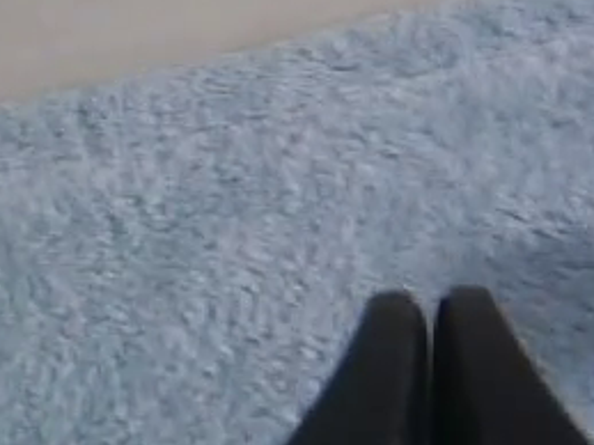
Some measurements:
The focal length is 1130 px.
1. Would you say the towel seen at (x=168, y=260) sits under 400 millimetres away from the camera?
Yes.
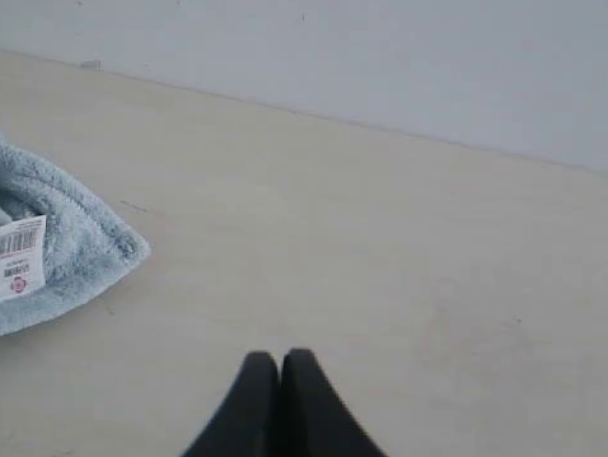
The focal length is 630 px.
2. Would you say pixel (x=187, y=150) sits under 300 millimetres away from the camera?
No.
